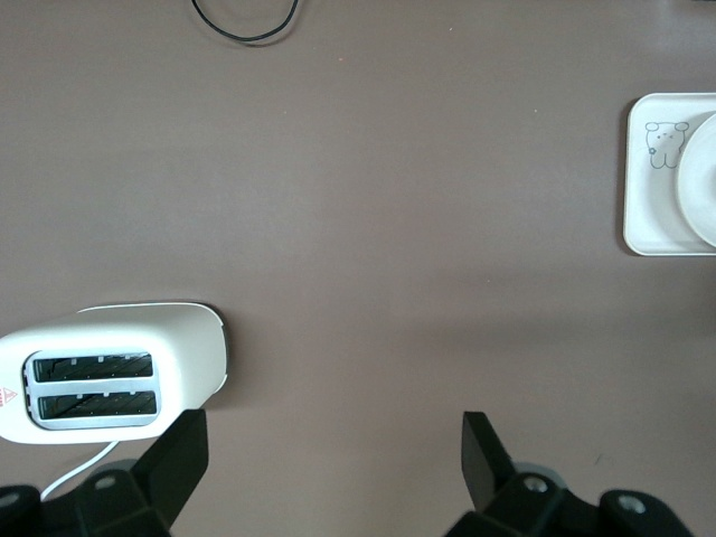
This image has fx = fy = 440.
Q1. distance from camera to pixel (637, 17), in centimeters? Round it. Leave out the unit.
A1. 59

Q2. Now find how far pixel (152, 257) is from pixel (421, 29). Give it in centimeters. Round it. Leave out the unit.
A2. 49

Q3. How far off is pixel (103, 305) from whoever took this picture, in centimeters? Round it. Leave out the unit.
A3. 61

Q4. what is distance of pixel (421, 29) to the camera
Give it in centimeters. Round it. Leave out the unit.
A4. 59

